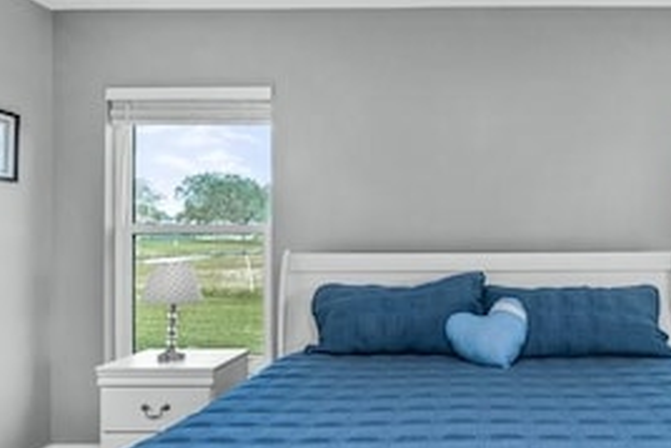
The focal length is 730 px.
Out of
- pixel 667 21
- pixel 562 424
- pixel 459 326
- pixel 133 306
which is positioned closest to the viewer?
pixel 562 424

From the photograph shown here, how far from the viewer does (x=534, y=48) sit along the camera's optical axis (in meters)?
3.58

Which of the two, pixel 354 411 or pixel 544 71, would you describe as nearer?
pixel 354 411

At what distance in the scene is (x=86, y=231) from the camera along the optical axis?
162 inches

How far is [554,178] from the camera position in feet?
11.7

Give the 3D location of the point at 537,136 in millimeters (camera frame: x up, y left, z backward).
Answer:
(448, -1040, -3587)

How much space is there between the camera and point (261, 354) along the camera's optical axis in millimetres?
3983

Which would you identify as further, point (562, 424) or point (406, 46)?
point (406, 46)

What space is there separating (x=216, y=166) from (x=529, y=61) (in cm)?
173

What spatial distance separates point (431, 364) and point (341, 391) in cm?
53

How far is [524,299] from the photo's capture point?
3.04 m

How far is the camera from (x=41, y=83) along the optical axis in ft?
13.4

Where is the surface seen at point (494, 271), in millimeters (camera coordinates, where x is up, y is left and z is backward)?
(-236, -794, -3488)

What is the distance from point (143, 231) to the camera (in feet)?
13.5

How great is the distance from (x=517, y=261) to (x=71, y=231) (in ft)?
7.58

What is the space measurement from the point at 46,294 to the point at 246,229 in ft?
3.45

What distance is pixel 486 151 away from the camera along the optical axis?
364 cm

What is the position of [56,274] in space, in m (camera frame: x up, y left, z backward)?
(-0.26, 1.38, -4.15)

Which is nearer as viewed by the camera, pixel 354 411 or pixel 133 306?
pixel 354 411

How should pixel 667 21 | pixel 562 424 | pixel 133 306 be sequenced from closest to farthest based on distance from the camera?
pixel 562 424 < pixel 667 21 < pixel 133 306

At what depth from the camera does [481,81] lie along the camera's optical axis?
3644mm

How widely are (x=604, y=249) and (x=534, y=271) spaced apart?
412mm

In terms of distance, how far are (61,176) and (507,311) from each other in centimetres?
249
